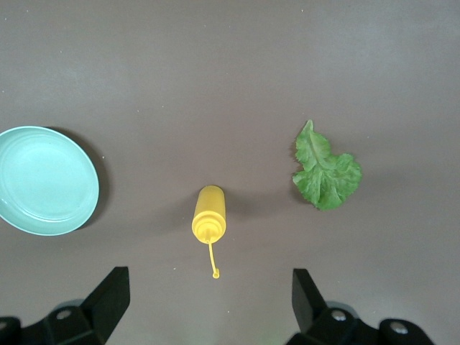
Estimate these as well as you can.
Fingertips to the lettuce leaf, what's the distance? about 396 mm
